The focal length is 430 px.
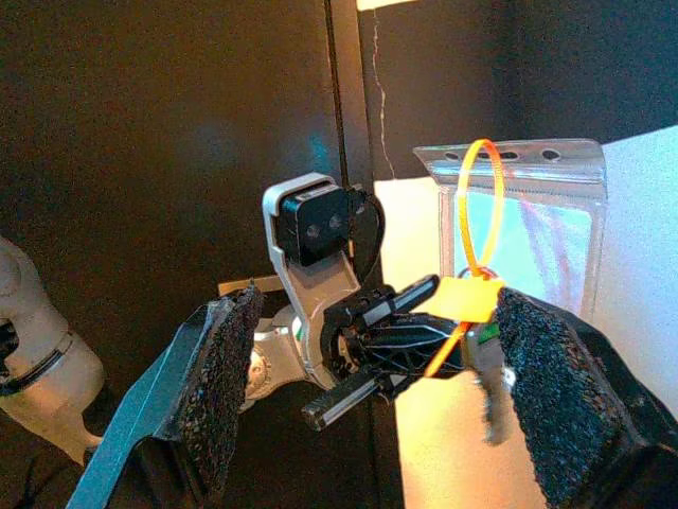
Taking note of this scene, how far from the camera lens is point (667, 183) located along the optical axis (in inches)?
12.81

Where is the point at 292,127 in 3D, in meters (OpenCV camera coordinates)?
(-0.080, -0.207, 0.737)

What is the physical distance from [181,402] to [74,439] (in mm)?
317

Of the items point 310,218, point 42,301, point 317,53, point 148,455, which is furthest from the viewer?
point 317,53

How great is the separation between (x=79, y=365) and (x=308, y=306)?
0.673 ft

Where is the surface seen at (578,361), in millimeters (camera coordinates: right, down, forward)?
(44, 21, 79)

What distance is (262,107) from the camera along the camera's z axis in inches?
28.85

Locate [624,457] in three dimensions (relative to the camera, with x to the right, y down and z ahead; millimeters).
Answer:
(44, 32, 66)

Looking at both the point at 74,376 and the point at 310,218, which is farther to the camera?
the point at 74,376

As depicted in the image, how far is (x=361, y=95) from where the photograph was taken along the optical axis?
740 mm

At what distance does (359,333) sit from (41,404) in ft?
0.790

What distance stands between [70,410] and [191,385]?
1.002 ft

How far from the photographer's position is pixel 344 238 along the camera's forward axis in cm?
24.6

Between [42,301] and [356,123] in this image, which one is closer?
[42,301]

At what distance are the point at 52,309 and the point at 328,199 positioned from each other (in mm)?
237

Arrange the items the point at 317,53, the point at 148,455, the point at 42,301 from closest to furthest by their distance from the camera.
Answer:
the point at 148,455 < the point at 42,301 < the point at 317,53

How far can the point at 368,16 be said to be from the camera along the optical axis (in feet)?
2.436

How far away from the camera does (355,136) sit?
0.741 metres

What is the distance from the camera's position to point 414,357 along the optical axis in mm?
212

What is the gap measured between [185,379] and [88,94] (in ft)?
2.543

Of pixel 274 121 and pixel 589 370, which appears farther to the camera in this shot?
pixel 274 121

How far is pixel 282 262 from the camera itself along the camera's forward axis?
22.8 centimetres

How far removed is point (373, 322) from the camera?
23.2 cm
